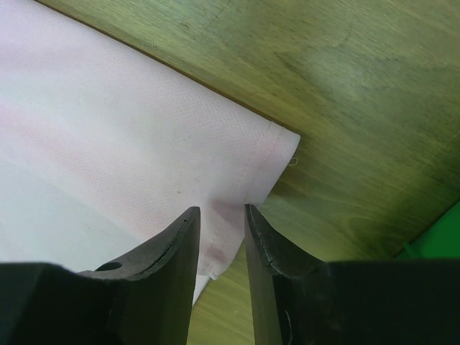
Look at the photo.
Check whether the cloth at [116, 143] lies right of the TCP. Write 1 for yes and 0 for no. 0
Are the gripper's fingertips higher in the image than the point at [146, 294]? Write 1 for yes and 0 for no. 1.
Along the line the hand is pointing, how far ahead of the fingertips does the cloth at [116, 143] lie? Along the tool axis, the cloth at [116, 143] sits beyond the tool tip by 0.040 m.
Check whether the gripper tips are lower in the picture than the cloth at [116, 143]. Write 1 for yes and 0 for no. 1.
